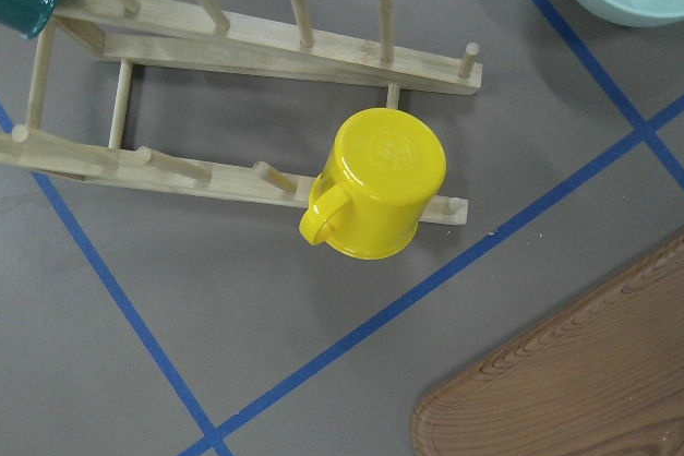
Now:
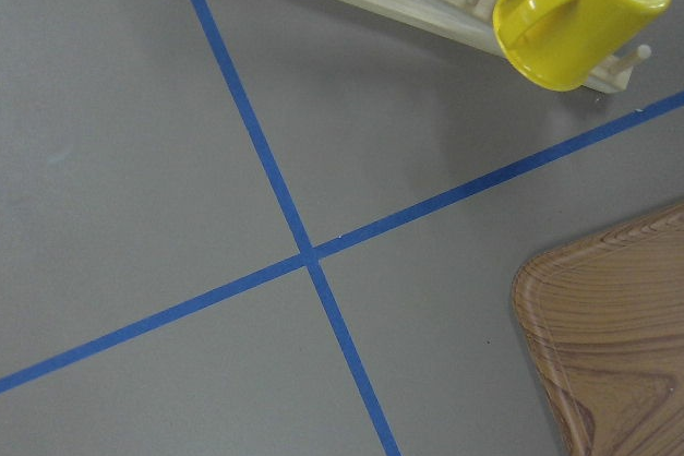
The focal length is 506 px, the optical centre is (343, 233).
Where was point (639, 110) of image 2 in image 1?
[491, 233]
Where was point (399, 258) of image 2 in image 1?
[297, 421]
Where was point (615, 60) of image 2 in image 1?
[448, 201]
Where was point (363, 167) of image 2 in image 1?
[245, 342]
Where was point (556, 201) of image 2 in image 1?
[433, 337]
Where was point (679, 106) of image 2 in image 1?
[529, 220]
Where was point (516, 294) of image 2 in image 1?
[412, 437]
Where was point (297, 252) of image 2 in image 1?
[201, 436]
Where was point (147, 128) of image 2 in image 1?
[48, 346]
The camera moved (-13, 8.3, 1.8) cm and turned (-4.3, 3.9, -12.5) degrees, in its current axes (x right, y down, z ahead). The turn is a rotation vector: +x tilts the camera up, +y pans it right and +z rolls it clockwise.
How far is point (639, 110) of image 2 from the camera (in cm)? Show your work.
In image 1: (491, 233)
Lens distortion: small
With the camera's turn undone = (491, 233) rotated by (4.3, -3.9, 12.5) degrees = (455, 223)
Shift in x = 455 - 639 = -184 px
Pixels from centre = 455 - 343 = 112 px
Depth = (focal length * move right - pixels from centre * move ahead) / shift = (506 * (-13) - 112 * 1.8) / (-184) = (-6578 - 201.6) / (-184) = -6779.6 / (-184) = 36.8 cm
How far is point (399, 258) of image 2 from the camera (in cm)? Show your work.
In image 1: (297, 421)
Lens distortion: small
With the camera's turn undone = (297, 421) rotated by (4.3, -3.9, 12.5) degrees = (229, 363)
Shift in x = 229 - 399 = -170 px
Pixels from centre = 229 - 343 = -114 px
Depth = (focal length * move right - pixels from centre * move ahead) / shift = (506 * (-13) - (-114) * 1.8) / (-170) = (-6578 - (-205.2)) / (-170) = -6372.8 / (-170) = 37.5 cm
